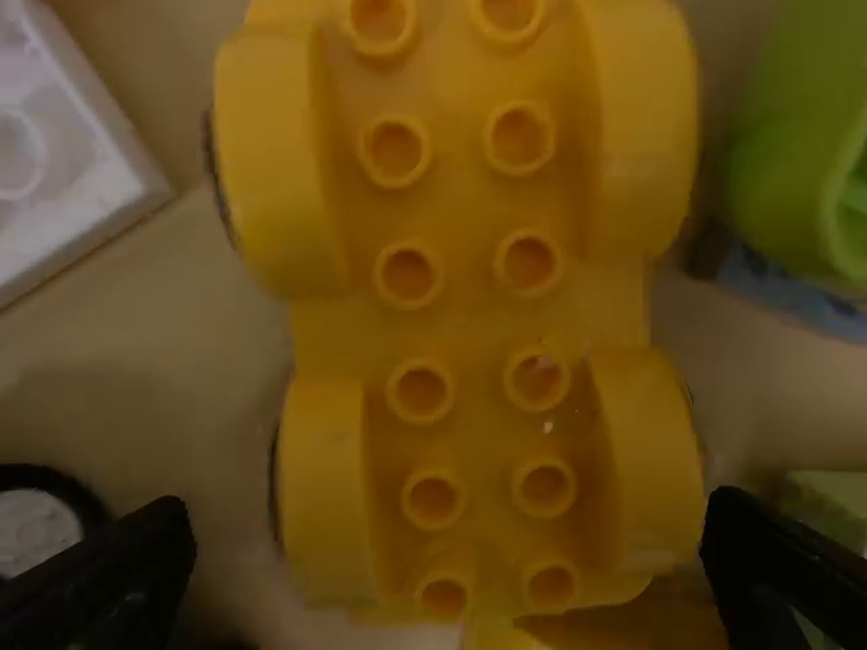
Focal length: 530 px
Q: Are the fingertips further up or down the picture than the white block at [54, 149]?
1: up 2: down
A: 2
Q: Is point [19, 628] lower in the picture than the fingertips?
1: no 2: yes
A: 2
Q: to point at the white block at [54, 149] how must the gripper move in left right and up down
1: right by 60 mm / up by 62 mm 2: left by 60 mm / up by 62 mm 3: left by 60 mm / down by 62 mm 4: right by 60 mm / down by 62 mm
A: 2
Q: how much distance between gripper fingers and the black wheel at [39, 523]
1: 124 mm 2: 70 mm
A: 2
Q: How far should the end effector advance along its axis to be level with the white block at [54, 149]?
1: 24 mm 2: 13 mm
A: 2
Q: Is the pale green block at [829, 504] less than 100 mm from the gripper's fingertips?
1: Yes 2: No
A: 1
